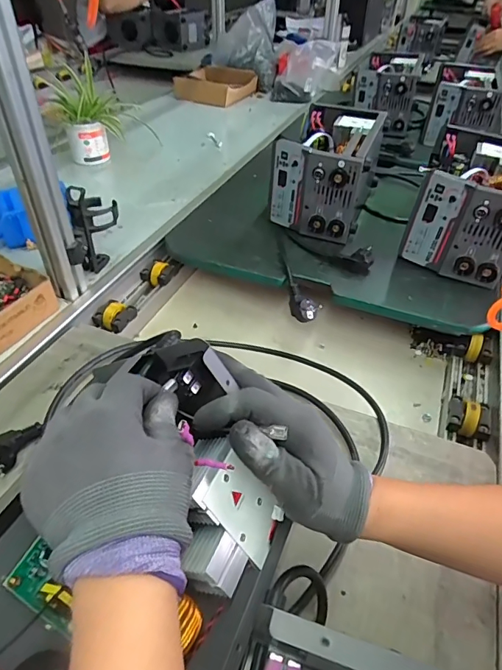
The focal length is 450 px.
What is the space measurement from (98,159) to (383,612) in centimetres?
110.4

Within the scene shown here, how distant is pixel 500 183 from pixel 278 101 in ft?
3.254

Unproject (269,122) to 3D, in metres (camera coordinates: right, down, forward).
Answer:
(0.056, -0.660, 1.406)

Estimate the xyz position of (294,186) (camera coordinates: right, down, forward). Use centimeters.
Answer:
(7.9, -26.6, 81.3)

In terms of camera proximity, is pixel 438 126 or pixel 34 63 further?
pixel 34 63

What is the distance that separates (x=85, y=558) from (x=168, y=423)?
0.312ft

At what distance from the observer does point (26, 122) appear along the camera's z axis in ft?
1.797

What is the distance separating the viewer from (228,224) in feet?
2.921

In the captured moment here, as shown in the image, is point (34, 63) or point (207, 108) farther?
point (34, 63)

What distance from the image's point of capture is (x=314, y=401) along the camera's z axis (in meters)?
0.572

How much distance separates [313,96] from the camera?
158.7 centimetres

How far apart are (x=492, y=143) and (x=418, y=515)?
75.7cm

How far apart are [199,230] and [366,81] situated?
0.752 metres

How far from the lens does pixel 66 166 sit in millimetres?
1096

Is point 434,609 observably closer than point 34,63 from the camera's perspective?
Yes

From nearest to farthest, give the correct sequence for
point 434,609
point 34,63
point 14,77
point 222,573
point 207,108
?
1. point 222,573
2. point 434,609
3. point 14,77
4. point 207,108
5. point 34,63

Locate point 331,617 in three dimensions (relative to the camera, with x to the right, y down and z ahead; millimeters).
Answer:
(71, 247, 396)

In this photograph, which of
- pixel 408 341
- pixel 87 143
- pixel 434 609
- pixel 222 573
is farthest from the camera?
pixel 87 143

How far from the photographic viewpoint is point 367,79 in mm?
1243

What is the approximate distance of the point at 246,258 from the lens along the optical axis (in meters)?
0.796

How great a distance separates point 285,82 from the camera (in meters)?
1.507

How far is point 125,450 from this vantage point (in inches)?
9.65

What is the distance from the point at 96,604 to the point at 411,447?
0.408m
